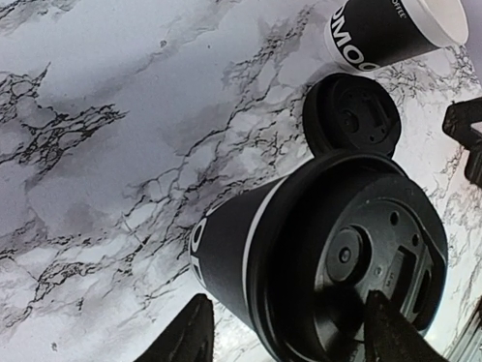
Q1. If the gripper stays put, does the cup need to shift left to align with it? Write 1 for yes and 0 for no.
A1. 1

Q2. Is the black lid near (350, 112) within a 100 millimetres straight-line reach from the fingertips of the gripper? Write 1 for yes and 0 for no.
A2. 0

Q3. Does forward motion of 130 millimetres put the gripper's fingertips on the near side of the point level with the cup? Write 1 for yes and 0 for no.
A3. 1

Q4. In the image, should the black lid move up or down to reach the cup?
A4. up

